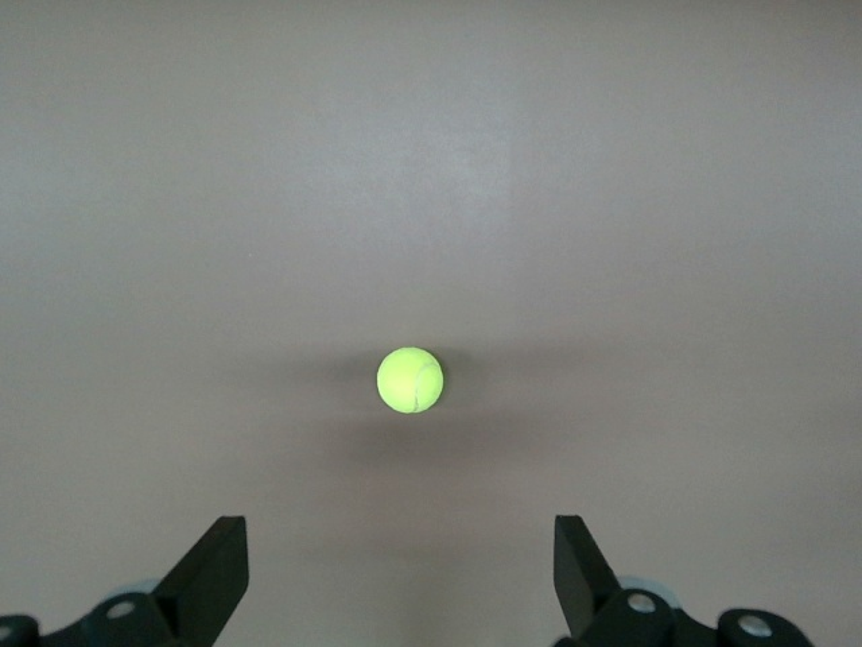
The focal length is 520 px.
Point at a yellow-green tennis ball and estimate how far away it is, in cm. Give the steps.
Location: (408, 374)
Opposite edges: (377, 380), (443, 380)
Size in pixels = 443 - 377 = 66 px
Real size ≈ 6.3 cm
Distance = focal length * real size / size in pixels = 520 * 6.3 / 66 = 49.6 cm
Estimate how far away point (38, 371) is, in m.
0.532
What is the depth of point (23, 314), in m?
0.521
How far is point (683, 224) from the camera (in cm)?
49.9
